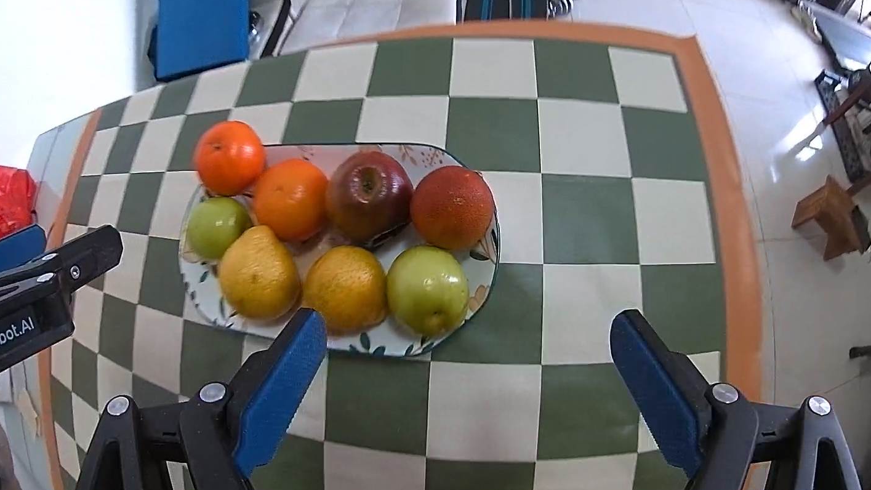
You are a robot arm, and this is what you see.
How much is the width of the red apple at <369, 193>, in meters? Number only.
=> 0.061
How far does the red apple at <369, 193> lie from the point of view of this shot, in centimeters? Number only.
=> 24.0
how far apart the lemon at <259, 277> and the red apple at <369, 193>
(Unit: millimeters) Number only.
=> 94
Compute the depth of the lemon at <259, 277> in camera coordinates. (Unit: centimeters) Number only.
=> 22.2
